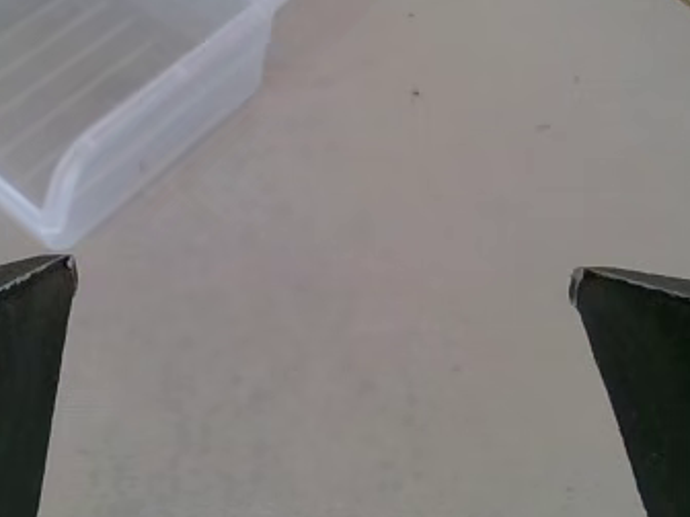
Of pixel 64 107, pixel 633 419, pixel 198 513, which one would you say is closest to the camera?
pixel 633 419

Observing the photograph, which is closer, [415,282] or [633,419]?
[633,419]

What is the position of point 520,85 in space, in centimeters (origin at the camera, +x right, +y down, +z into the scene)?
(6.3, -6.3, 29.8)

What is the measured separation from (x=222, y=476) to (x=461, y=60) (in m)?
0.17

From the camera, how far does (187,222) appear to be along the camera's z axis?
24.8cm

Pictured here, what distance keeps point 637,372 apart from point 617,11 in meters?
0.27

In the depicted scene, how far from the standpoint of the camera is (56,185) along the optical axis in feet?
0.71

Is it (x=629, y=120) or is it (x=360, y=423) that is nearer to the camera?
(x=360, y=423)

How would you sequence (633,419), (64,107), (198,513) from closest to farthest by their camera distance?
(633,419)
(198,513)
(64,107)

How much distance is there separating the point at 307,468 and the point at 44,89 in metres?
0.15

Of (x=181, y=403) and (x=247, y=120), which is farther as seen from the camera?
(x=247, y=120)

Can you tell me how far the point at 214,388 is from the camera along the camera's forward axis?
223 millimetres

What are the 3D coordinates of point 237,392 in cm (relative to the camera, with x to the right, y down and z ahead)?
(-3.0, 3.7, 22.3)

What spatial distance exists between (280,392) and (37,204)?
0.309ft

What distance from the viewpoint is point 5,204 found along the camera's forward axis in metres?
0.24

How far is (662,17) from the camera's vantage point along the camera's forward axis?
0.33 metres

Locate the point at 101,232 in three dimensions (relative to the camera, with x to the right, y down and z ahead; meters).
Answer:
(-0.074, -0.008, 0.241)

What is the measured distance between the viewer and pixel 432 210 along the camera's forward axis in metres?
0.26

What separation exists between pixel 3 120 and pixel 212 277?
91 mm

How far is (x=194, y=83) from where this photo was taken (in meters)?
0.24

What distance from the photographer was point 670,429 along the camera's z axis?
0.288ft

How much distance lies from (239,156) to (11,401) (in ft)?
0.63

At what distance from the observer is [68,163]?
214mm
